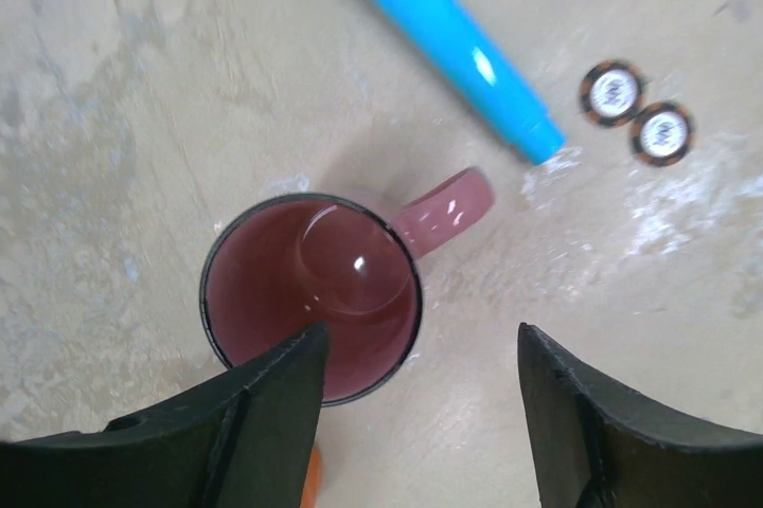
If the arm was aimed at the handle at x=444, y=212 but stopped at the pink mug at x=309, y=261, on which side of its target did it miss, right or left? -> left
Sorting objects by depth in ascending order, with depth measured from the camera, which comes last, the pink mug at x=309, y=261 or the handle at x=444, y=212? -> the pink mug
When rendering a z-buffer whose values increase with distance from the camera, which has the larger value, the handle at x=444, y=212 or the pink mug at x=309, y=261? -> the pink mug
